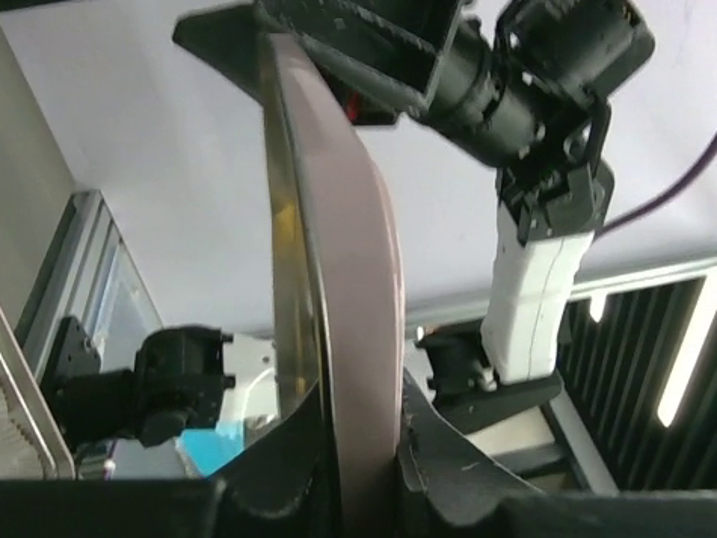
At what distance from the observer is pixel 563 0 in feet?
1.061

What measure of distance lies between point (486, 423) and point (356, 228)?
504 mm

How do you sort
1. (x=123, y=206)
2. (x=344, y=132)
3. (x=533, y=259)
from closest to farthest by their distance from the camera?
(x=344, y=132) < (x=533, y=259) < (x=123, y=206)

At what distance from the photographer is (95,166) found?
68.7 cm

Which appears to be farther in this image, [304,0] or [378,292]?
[304,0]

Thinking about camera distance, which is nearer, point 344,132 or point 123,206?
point 344,132

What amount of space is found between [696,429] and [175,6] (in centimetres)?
336.7

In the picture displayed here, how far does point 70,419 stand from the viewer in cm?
48.3

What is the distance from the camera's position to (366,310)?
0.292 feet

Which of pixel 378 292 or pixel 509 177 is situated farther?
pixel 509 177

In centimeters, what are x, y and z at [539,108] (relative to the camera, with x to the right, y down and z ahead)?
(10.8, -9.6, 35.6)

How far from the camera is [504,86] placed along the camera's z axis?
0.338 meters

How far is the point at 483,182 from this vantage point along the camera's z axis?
2.606ft

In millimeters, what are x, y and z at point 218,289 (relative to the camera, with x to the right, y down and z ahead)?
(-196, 29, 827)

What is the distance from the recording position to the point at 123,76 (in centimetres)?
63.2

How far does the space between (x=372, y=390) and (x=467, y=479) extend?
20 mm

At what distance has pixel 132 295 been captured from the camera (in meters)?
0.750

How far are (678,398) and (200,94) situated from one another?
3193 millimetres

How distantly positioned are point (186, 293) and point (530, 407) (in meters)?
0.494

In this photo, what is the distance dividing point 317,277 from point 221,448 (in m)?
0.737

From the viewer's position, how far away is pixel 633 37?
1.075 ft

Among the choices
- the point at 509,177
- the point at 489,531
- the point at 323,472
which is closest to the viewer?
the point at 489,531

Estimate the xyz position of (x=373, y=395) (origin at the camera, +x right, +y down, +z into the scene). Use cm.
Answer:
(0.2, 1.9, 8.8)
